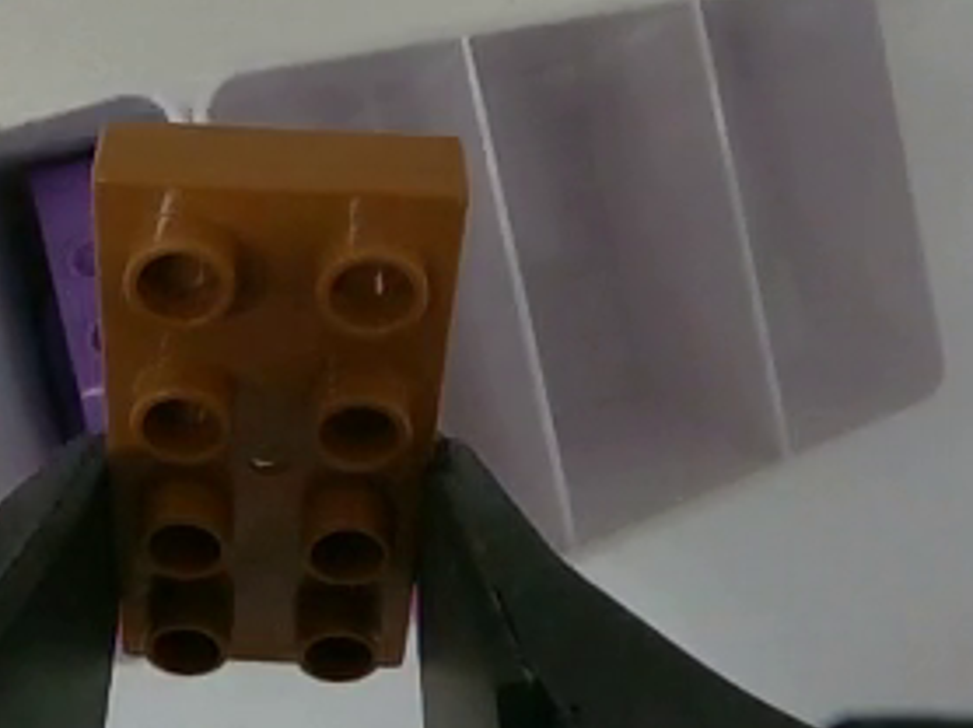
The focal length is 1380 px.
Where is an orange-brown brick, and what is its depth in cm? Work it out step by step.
Pixel: (278, 267)
Edges: (106, 394), (434, 409)
Span in pixels = √((434 - 106)² + (409 - 394)²) = 328 px
True span ≈ 3.1 cm
Distance = focal length · true span / span in pixels = 1380 · 3.1 / 328 = 13.0 cm
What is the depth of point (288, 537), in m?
0.14
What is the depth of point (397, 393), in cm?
12.9
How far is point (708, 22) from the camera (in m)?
0.28
